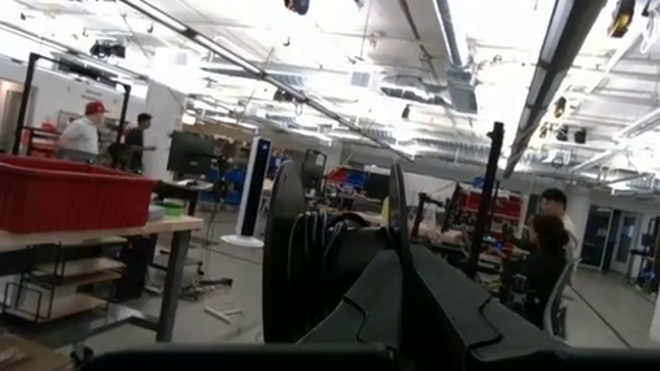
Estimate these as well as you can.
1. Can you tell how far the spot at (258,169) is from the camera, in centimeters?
approx. 369 cm
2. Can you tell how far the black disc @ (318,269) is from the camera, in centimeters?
approx. 13 cm
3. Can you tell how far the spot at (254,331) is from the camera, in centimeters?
approx. 347 cm
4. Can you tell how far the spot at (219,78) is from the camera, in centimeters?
approx. 611 cm
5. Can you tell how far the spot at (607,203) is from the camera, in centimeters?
approx. 547 cm
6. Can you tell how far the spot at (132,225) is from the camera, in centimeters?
approx. 179 cm
